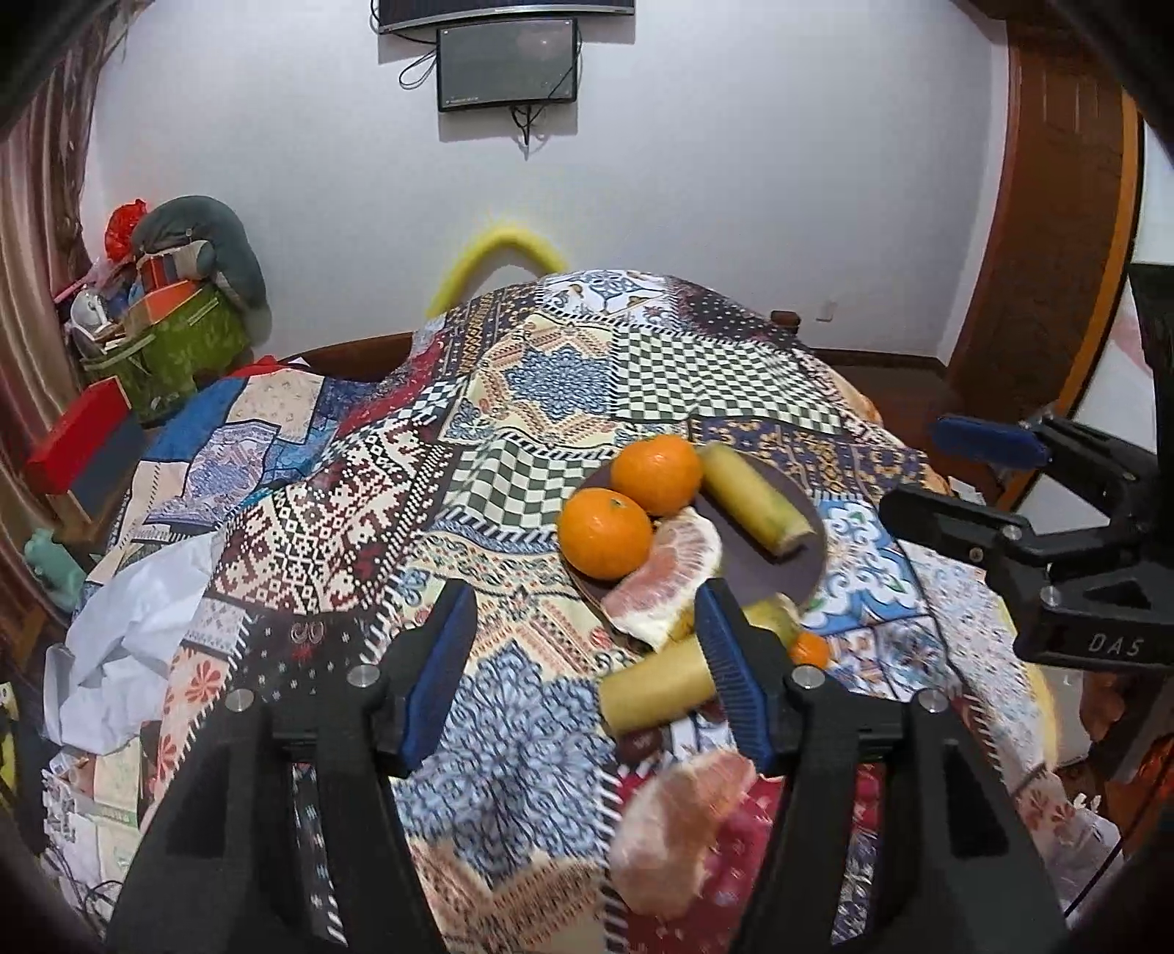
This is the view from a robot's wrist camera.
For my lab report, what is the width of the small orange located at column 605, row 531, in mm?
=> 61 millimetres.
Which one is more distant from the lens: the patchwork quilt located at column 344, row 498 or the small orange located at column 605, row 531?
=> The patchwork quilt.
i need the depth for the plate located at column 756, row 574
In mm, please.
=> 295 millimetres.
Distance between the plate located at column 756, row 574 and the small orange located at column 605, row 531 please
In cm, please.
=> 11.5 centimetres.
